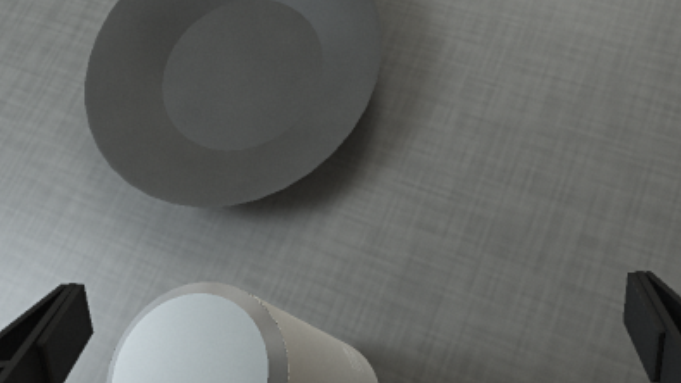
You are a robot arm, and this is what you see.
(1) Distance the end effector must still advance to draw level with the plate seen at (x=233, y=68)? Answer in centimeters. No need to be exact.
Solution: 25 cm
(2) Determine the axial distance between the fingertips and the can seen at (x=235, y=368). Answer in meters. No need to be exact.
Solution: 0.04 m
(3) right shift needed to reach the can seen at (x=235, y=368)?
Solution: no
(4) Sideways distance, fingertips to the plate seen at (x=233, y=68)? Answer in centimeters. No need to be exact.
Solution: 8 cm to the left
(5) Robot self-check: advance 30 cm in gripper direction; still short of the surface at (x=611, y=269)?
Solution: no
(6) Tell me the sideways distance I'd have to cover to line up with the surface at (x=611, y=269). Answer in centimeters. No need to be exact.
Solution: 10 cm to the right
